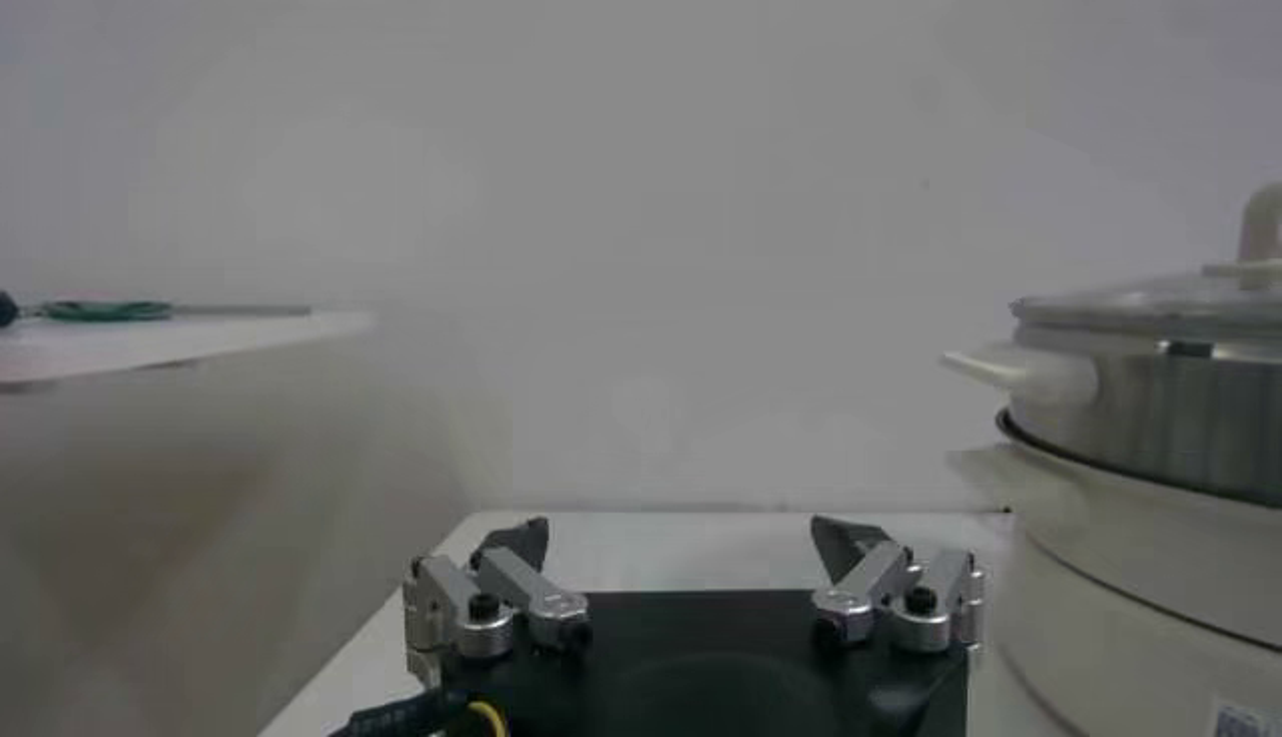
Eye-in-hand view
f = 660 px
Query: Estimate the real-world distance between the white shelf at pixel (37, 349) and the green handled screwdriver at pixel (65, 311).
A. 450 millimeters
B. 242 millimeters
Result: B
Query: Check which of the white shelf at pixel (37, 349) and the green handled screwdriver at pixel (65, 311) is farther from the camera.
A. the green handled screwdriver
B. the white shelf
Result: A
